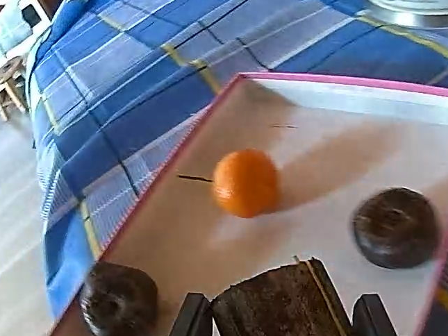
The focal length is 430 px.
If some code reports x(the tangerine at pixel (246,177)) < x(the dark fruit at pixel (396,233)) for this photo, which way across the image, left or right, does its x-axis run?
Right
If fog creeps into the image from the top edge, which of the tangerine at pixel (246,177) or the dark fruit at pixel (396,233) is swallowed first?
The tangerine
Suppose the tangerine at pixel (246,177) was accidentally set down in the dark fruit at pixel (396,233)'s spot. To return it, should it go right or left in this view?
Left
